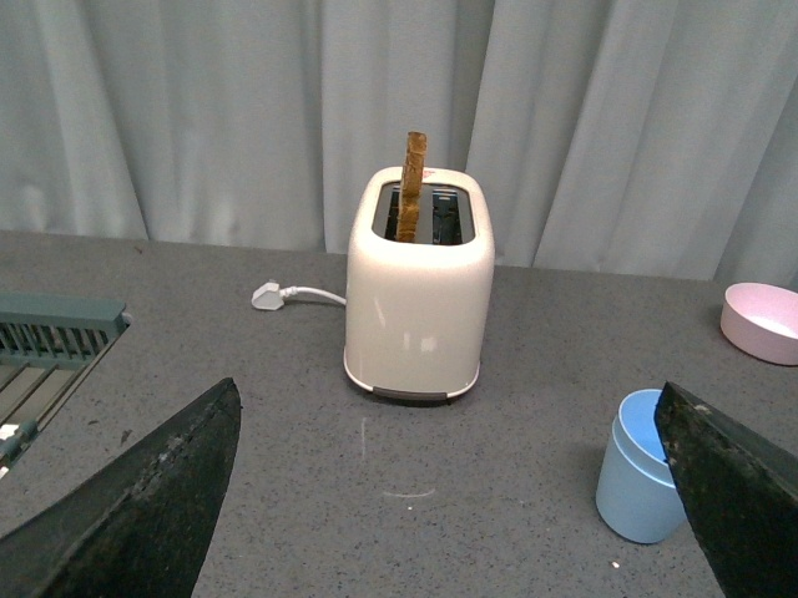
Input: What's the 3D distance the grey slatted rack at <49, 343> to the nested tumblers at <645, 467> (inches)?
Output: 26.0
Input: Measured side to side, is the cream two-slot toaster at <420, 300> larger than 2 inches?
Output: Yes.
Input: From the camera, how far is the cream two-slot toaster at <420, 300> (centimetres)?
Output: 42.1
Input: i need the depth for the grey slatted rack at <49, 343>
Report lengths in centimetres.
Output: 60.8
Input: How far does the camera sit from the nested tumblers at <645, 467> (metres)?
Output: 0.343
